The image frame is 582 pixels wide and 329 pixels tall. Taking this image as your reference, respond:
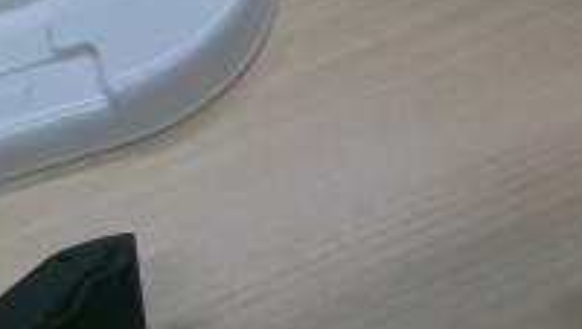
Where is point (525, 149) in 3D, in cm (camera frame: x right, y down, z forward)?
(4.6, -0.3, 12.2)

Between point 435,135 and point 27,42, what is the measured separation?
0.082 meters

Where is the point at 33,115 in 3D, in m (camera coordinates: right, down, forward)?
(-0.046, -0.009, 0.122)

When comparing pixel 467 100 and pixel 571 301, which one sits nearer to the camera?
pixel 571 301

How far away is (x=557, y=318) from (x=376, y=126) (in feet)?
0.166

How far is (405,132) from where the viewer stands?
0.416ft

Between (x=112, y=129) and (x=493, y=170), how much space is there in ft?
0.242

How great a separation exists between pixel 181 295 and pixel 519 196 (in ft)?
0.214

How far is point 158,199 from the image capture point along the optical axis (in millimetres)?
123

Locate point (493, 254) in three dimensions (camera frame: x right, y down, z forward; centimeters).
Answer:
(3.7, 1.6, 11.1)

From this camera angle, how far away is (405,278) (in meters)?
0.110

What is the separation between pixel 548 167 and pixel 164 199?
74 mm

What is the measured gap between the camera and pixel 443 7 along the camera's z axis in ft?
0.472

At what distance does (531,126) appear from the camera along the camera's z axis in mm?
125

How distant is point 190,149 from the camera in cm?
12.8

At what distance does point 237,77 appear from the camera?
136 millimetres

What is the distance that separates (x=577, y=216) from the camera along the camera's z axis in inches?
4.48

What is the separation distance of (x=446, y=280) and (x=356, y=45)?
5.7 cm

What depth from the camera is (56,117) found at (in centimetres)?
12.2

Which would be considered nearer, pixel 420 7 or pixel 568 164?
pixel 568 164
